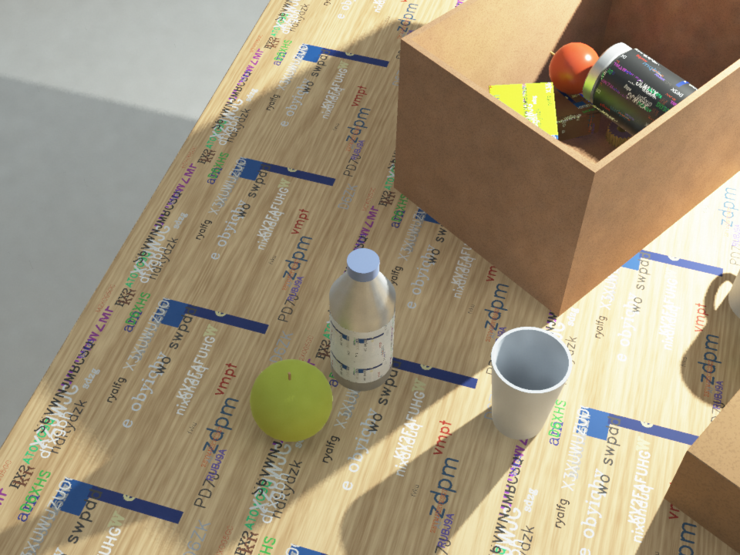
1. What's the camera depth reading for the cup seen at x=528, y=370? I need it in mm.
1055
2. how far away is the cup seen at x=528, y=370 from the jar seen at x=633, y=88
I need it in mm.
342
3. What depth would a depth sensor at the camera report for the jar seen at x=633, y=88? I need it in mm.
1160
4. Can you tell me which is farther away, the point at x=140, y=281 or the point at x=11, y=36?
point at x=11, y=36
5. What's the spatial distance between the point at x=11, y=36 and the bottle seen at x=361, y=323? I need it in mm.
1905
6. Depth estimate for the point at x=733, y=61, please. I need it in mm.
1267
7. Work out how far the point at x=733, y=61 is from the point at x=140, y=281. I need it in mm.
739
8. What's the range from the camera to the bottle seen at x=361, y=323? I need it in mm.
998
